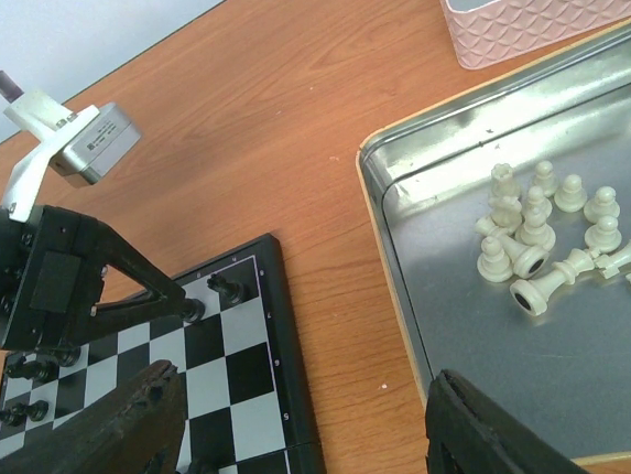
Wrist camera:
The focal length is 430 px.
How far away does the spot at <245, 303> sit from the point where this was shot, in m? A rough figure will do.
0.29
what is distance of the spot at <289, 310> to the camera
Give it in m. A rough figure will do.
0.28
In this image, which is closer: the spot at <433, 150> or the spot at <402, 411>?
spot at <402, 411>
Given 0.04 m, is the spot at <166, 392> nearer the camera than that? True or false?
False
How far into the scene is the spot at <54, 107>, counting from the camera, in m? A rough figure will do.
0.23
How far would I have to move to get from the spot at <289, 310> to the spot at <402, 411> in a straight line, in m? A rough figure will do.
0.09
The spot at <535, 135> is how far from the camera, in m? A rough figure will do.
0.27
